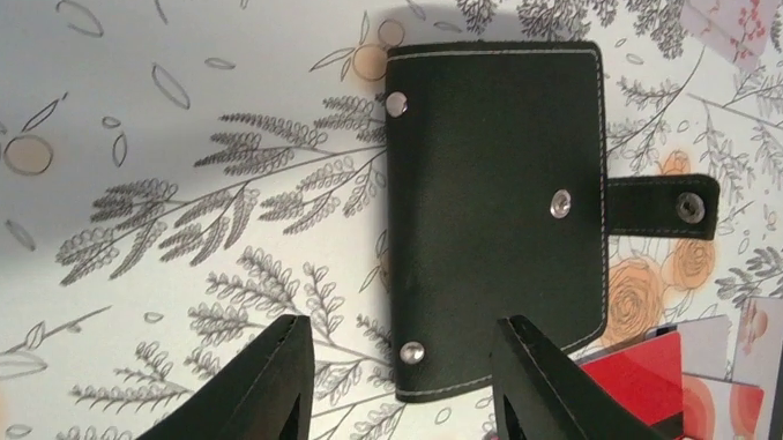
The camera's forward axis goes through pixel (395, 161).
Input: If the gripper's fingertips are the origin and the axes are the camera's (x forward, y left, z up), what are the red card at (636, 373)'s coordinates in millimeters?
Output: (105, -95, -51)
